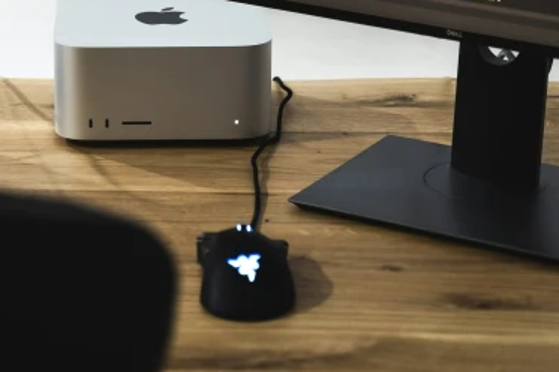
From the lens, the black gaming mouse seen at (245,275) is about 1.69m away.
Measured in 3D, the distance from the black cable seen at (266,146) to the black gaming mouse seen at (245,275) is 0.31m.
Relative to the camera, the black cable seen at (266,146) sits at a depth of 1.99m.
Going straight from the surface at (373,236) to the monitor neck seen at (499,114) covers 0.16m.
